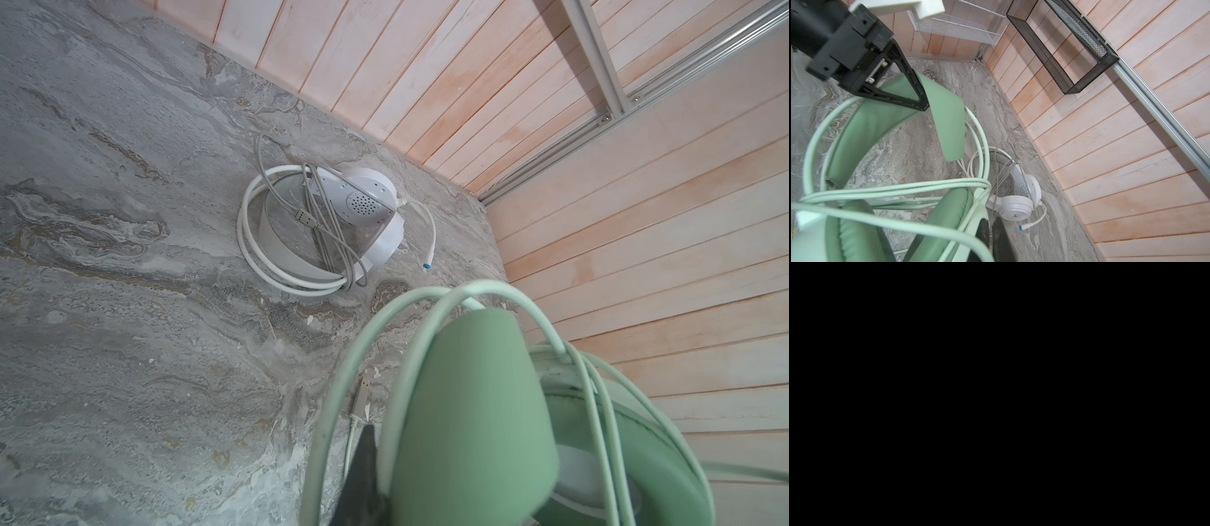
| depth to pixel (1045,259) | 48.0 centimeters. |
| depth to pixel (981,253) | 6.4 centimeters. |
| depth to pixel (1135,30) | 47.7 centimeters. |
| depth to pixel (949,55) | 76.7 centimeters. |
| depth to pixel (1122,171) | 55.4 centimeters. |
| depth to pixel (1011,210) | 41.2 centimeters. |
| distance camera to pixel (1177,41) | 43.4 centimeters. |
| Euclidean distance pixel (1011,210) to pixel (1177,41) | 56.0 centimeters. |
